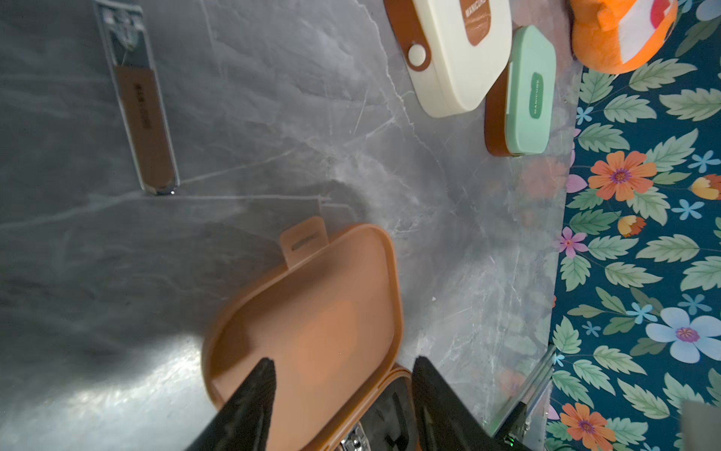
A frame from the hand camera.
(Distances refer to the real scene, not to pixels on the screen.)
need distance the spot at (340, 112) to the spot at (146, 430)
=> ~164 mm
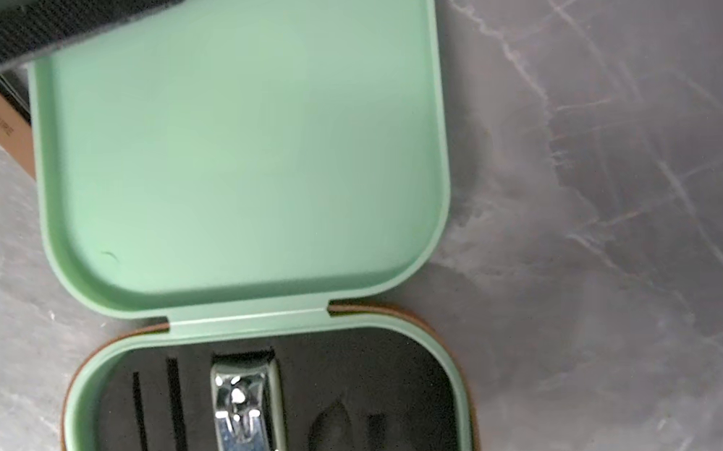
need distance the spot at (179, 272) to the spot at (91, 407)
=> ~42 mm
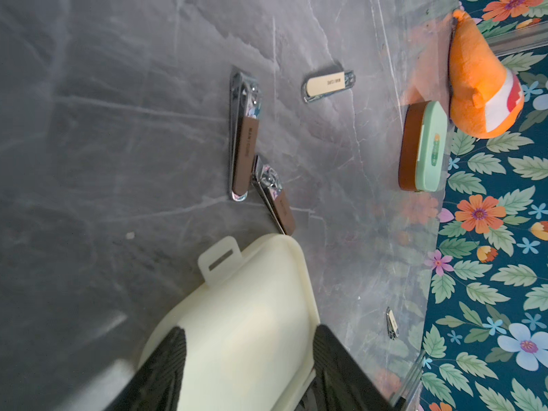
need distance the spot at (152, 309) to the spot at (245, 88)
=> ~104 mm
